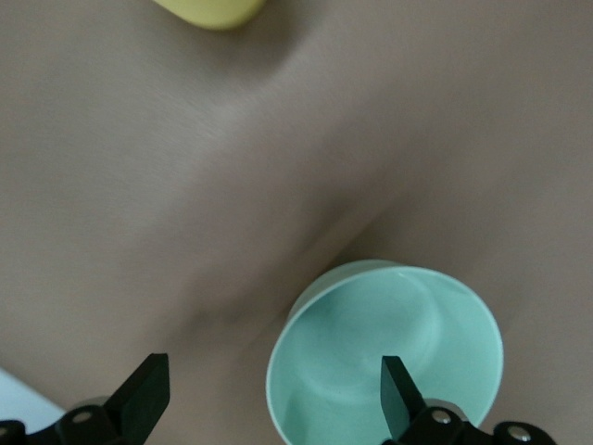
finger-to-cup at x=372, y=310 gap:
7.6cm
